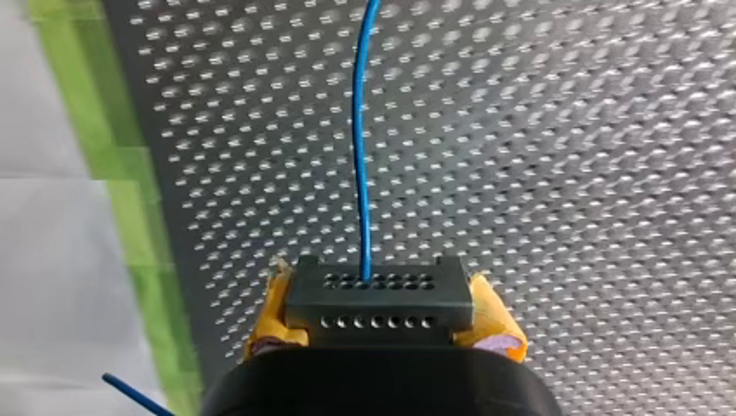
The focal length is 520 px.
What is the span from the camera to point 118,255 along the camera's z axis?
0.451 meters

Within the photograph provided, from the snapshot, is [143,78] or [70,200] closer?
[143,78]

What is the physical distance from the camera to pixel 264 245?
0.438 meters

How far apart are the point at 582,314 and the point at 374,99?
0.262 meters

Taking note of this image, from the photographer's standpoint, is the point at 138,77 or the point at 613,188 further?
the point at 613,188

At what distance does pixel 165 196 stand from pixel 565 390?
404 millimetres

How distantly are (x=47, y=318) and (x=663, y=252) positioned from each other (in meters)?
0.555

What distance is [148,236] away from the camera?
439 millimetres

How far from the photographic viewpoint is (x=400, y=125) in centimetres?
38.4

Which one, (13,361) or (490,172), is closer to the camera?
(490,172)

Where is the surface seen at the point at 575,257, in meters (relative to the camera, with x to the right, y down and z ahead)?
(0.169, 0.029, 0.432)

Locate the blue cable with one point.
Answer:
[360, 148]

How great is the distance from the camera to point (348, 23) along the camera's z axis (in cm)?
34.8

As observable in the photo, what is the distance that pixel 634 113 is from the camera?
36.9cm

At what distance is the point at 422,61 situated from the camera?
1.174 ft

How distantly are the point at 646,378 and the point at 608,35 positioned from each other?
1.064 feet

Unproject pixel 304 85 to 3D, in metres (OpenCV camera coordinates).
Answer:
(-0.047, -0.097, 0.370)

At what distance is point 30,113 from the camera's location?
39.2 cm

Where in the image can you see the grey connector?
(374, 286)
